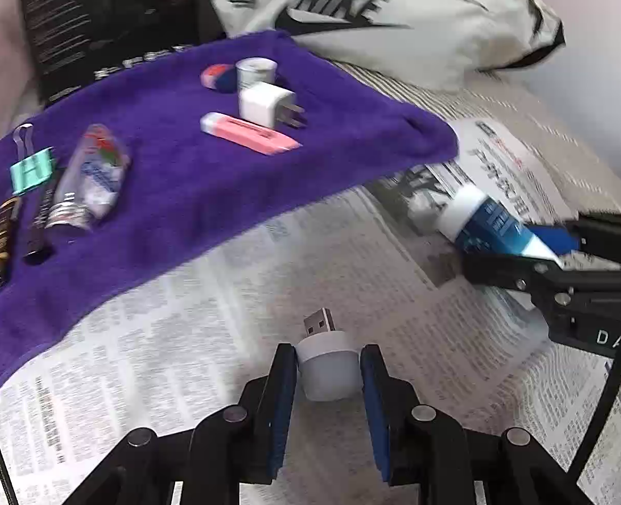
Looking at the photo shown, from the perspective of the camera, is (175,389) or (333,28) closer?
(175,389)

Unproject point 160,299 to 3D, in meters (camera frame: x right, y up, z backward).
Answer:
(-0.076, -0.023, -0.145)

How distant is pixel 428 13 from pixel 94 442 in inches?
15.93

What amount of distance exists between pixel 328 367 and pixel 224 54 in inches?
11.66

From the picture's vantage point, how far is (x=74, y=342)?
0.414 ft

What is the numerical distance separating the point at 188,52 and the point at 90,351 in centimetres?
26.8

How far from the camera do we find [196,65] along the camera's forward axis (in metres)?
0.254

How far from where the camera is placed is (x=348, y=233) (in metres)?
0.175

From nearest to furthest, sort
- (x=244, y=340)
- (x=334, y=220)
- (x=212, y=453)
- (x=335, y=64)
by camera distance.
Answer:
(x=212, y=453)
(x=244, y=340)
(x=334, y=220)
(x=335, y=64)

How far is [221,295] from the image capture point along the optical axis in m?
0.149

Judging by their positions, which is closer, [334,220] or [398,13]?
[334,220]

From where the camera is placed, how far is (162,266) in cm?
14.9

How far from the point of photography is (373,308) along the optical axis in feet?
0.491

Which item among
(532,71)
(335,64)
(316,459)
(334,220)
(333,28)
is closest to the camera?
(316,459)

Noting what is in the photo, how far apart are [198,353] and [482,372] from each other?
135 millimetres

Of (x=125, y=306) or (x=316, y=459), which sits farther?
(x=125, y=306)

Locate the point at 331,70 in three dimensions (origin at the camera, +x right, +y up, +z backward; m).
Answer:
(0.015, 0.147, -0.225)

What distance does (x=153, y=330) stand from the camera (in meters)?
0.136

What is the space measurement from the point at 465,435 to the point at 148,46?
43.0 centimetres

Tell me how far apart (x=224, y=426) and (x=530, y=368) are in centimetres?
14.4

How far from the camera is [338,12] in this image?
0.255 metres

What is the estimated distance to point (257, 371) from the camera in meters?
0.129

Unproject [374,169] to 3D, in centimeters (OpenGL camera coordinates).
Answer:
(4.0, 5.3, -19.2)
